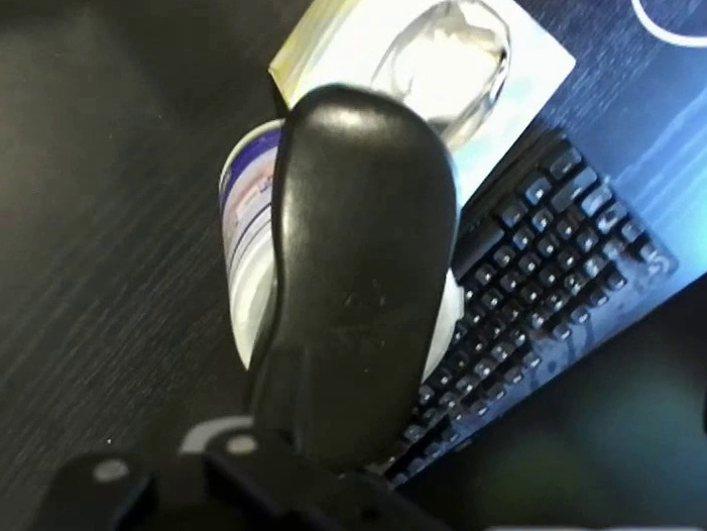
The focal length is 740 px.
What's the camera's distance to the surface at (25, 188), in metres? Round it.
0.50 metres
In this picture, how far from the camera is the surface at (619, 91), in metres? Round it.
0.55 metres
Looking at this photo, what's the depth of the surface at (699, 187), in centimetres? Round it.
60 centimetres
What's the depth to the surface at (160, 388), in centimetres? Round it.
57 centimetres
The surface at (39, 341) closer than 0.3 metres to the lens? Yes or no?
no
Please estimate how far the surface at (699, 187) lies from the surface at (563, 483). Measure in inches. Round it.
11 inches
